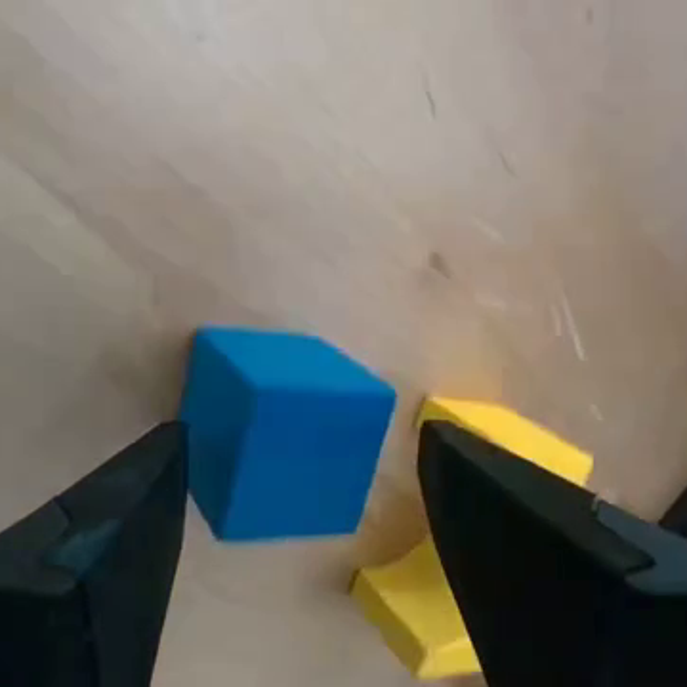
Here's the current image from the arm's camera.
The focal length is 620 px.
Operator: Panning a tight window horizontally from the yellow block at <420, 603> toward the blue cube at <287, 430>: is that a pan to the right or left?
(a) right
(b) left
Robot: b
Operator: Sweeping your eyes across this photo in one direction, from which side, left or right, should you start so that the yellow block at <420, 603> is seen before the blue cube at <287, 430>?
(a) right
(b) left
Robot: a
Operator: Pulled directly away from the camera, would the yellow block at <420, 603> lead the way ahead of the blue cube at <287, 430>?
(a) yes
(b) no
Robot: a
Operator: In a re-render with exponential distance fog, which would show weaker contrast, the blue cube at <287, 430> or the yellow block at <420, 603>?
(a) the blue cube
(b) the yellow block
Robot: b
